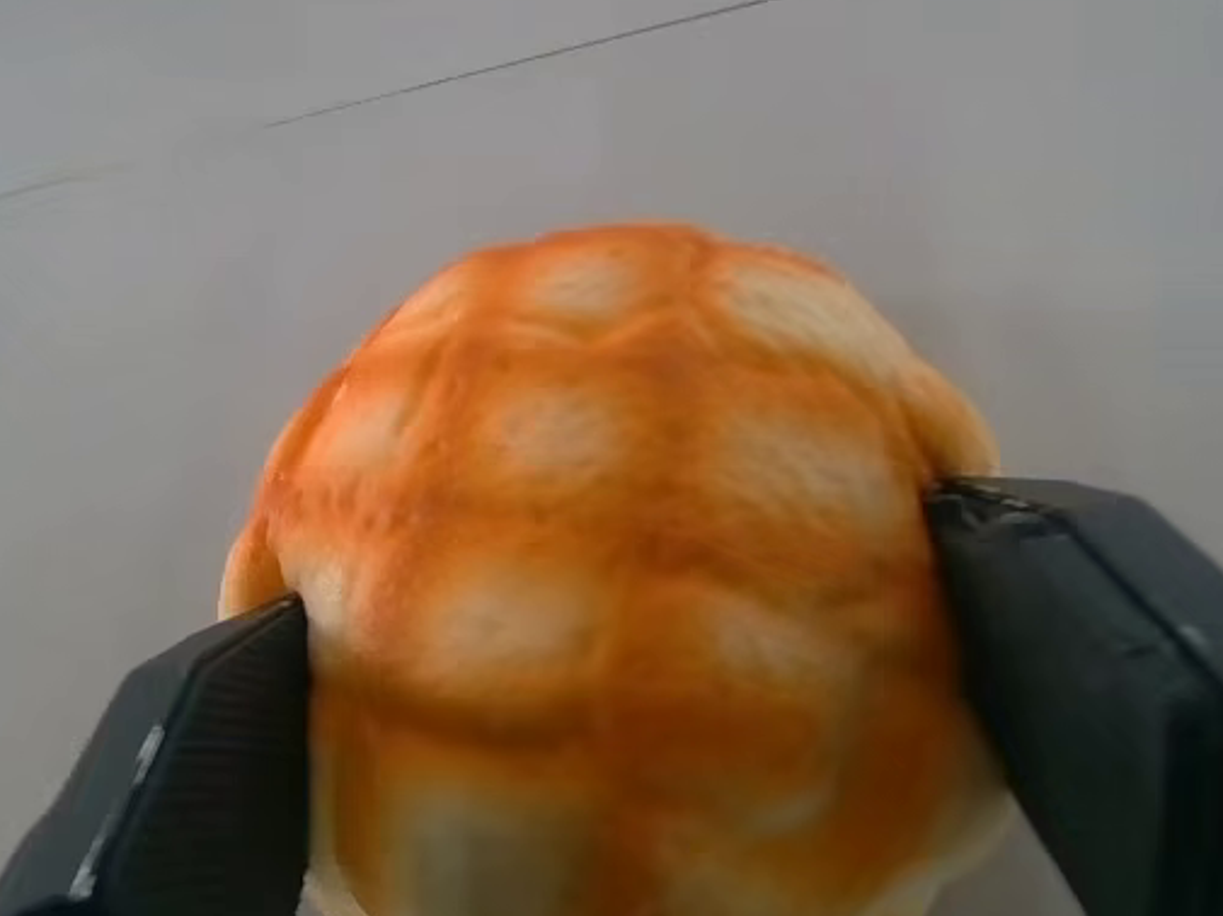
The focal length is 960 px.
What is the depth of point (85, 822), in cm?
6.6
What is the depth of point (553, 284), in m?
0.092
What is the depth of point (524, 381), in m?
0.086
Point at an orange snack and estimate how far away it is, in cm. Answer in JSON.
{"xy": [650, 752], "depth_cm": 7.2}
